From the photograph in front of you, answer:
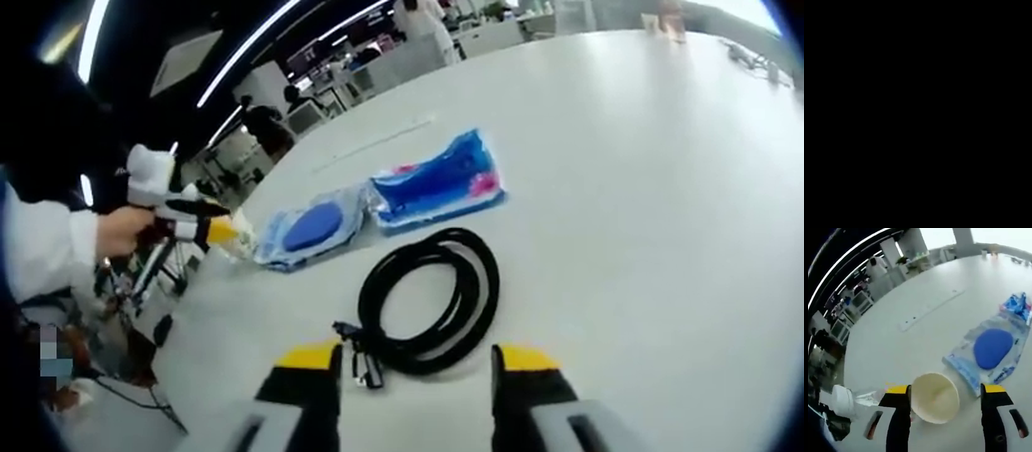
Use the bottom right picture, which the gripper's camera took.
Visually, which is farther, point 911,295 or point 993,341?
point 911,295

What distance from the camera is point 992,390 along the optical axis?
67 millimetres

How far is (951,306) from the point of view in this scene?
12.46 inches

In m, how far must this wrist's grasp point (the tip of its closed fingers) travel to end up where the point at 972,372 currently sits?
0.087

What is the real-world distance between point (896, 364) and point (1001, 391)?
26.3cm

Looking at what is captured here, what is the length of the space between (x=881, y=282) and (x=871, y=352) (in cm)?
95.1

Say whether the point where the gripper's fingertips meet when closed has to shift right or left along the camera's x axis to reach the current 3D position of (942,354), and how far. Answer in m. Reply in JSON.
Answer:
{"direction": "right", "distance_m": 0.027}

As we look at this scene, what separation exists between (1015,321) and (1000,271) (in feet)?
1.595

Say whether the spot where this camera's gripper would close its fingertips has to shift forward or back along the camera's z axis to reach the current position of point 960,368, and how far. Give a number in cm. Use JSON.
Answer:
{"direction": "forward", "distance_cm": 5.8}

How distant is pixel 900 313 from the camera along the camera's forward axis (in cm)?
43.4

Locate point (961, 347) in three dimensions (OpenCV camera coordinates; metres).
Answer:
(0.090, 0.017, 0.202)

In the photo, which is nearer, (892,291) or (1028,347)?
(1028,347)

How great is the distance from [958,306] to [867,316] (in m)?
0.640

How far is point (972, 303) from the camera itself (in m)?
0.285

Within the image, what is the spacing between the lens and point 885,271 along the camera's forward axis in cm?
181.7

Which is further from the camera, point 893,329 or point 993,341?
point 893,329

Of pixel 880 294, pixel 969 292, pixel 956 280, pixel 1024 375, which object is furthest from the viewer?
pixel 880 294

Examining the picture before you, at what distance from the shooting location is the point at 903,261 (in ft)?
7.857

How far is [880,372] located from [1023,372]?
0.392m

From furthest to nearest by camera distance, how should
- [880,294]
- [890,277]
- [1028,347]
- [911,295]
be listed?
[880,294]
[890,277]
[911,295]
[1028,347]

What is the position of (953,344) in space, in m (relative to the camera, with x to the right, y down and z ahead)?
(0.081, 0.012, 0.232)

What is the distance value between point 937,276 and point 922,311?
36.0 cm

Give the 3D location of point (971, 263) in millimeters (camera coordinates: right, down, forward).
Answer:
(359, -625, 542)

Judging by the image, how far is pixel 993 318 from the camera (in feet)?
0.656

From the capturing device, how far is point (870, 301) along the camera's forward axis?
2075mm

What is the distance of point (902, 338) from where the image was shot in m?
0.328

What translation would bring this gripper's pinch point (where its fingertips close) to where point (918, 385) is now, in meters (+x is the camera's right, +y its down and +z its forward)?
(-0.031, 0.015, 0.019)
